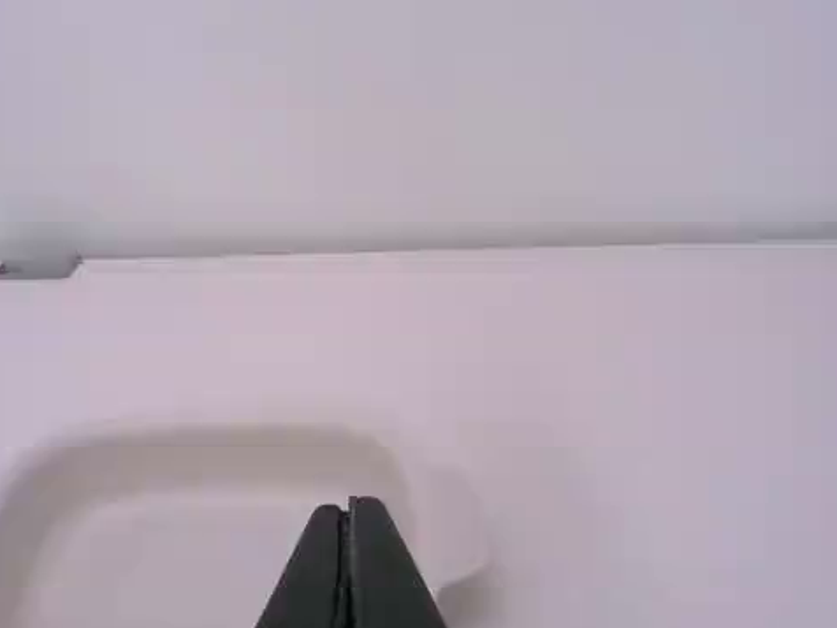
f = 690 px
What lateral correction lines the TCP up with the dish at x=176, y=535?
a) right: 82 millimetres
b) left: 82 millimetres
b
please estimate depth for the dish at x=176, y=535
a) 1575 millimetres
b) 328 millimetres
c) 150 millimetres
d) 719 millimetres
b
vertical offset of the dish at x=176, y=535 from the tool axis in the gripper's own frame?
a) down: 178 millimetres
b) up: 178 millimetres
a
